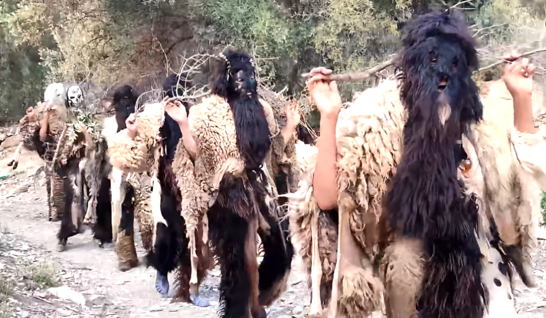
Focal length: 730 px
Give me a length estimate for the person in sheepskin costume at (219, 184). 5.3 ft.
